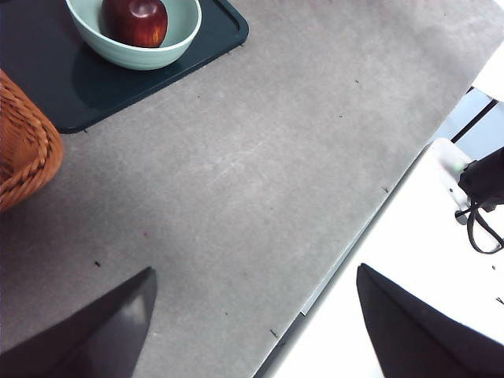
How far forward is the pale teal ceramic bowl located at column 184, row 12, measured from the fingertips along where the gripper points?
~30.4 centimeters
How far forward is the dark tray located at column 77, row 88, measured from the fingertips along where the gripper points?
~24.1 centimeters
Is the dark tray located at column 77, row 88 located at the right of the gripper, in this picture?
Nope
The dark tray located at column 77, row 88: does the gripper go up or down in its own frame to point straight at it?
Up
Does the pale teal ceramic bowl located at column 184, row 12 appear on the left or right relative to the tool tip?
Left
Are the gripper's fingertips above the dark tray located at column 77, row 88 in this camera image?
Nope
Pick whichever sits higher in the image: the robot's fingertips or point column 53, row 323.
The robot's fingertips
